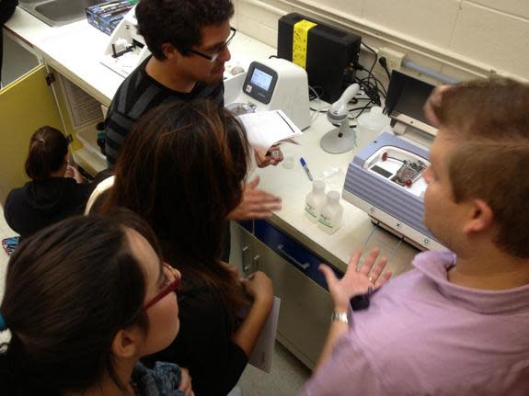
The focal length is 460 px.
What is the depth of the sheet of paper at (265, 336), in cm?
128.1
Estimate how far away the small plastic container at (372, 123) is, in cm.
171.5
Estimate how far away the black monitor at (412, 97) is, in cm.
149.0
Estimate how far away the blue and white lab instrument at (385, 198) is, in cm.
120.3
